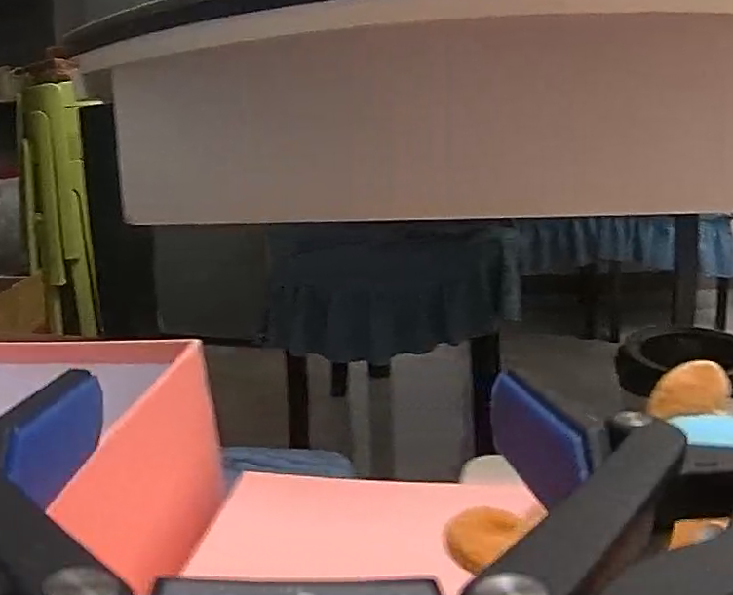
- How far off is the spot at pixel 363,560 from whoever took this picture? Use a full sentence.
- From the viewpoint of this photo, the spot at pixel 363,560 is 33.9 centimetres away.
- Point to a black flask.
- This photo doesn't show any black flask.
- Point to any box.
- 136,456
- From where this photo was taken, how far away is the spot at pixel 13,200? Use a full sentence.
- The depth of the spot at pixel 13,200 is 220.3 centimetres.
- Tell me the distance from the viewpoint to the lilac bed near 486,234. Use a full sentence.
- This image doesn't seem to have a lilac bed in it.
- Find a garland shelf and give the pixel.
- I can't answer that: there isn't a garland shelf in the photo.
